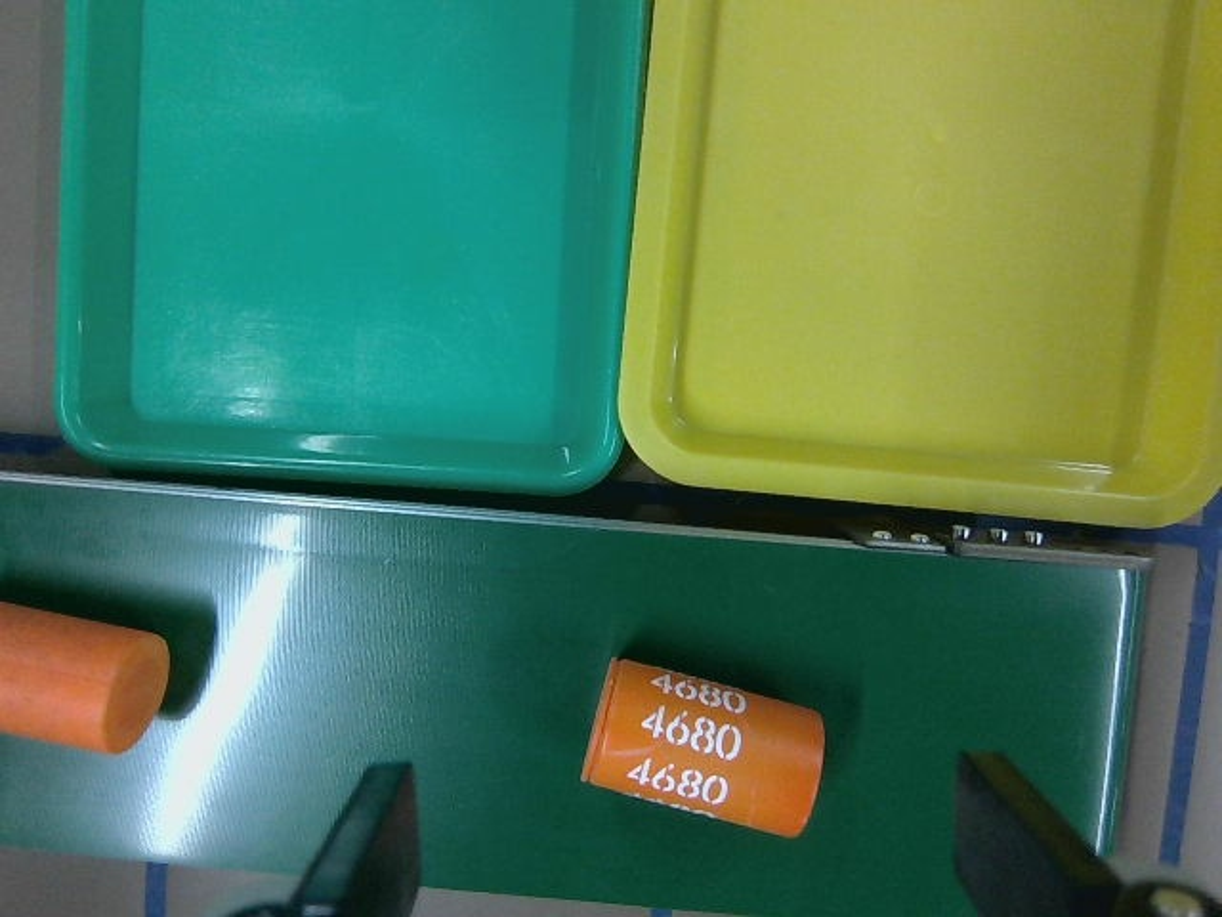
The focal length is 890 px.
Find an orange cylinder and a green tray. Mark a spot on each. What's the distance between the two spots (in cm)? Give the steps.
Orange cylinder: at (690, 744), depth ≈ 32.2 cm
Green tray: at (350, 214), depth ≈ 40.6 cm
Offset across the image ≈ 26.1 cm
Depth offset = 40.6 - 32.2 = 8.4 cm
Straight-line distance = sqrt(offset across the image^2 + depth offset^2) = sqrt(26.1^2 + 8.4^2) = 27.4 cm
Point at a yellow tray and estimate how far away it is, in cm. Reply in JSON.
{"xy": [927, 281], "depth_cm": 40.2}
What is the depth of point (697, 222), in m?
0.402
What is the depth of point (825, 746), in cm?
35.1
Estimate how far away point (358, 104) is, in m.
0.403
